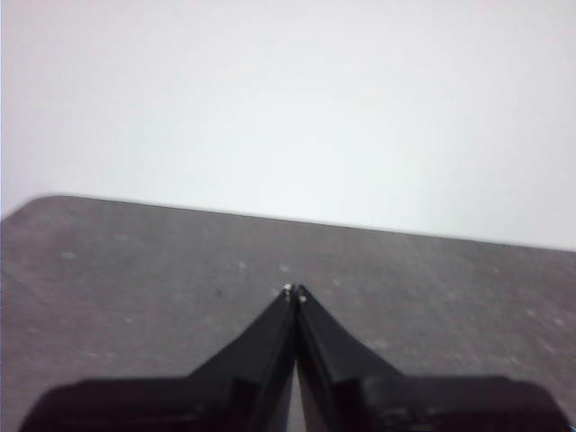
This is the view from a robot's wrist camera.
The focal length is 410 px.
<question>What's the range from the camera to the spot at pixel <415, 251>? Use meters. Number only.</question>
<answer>0.768</answer>
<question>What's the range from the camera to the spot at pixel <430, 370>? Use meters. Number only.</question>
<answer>0.464</answer>
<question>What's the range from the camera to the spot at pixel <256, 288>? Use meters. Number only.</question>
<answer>0.561</answer>
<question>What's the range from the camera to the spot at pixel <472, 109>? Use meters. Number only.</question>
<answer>0.756</answer>
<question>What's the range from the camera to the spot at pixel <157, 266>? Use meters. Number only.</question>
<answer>0.572</answer>
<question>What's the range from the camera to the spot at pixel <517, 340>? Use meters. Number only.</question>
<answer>0.551</answer>
